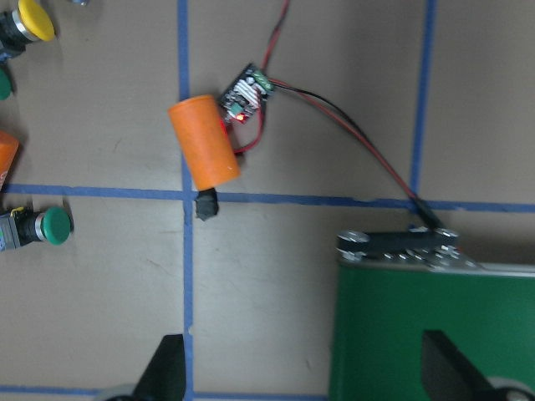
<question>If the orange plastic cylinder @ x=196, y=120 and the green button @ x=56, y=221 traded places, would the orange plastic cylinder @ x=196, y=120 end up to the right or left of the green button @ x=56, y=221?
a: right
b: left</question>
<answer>b</answer>
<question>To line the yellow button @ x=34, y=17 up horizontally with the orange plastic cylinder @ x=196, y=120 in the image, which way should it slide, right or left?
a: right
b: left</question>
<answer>a</answer>
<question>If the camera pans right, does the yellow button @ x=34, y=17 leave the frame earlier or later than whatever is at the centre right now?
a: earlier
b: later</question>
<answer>a</answer>
